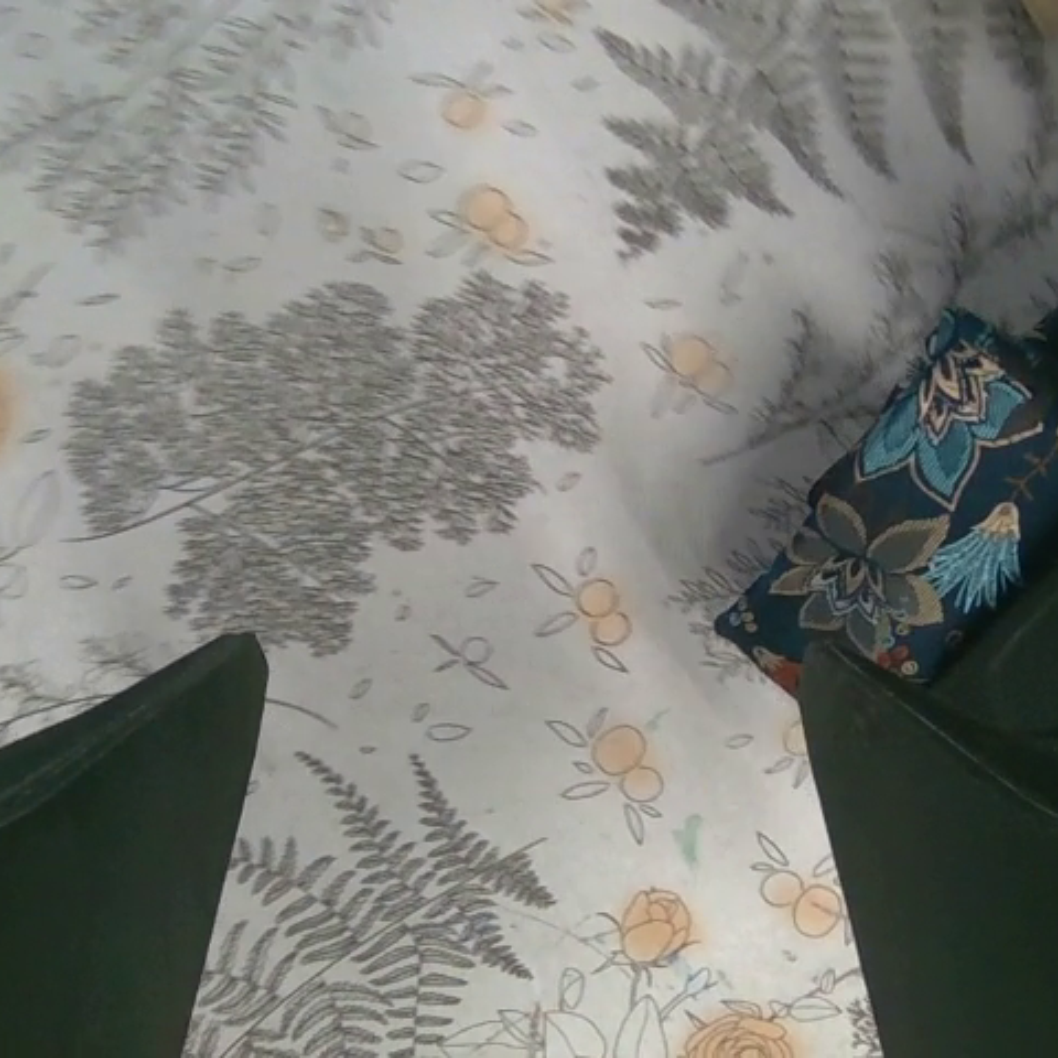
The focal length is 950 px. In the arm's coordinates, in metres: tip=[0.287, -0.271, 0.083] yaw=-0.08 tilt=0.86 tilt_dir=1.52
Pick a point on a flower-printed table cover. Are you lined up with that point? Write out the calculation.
Flower-printed table cover: at (347, 325)
Going straight down, the gripper lands at: (550, 615)
Error right in the picture ~ -0.049 m
Error up in the picture ~ 0.069 m
Picture right, in the arm's axes = (cos(yaw), sin(yaw)) = (cos(-0.08), sin(-0.08)) = (0.997, -0.080)
Picture up, in the arm's axes = (-sin(yaw), cos(yaw)) = (0.080, 0.997)
Move = error right * picture right + error up * picture up = -0.049 * (0.997, -0.080) + 0.069 * (0.080, 0.997) = (-0.043, 0.073) m
Goal = tip + move = (0.287, -0.271) + (-0.043, 0.073) = (0.244, -0.198) m
Distance to move = sqrt((-0.043)**2 + 0.073**2) = 0.085 m
Lined up (within 0.02 m)? 0.085 >= 0.02, so no
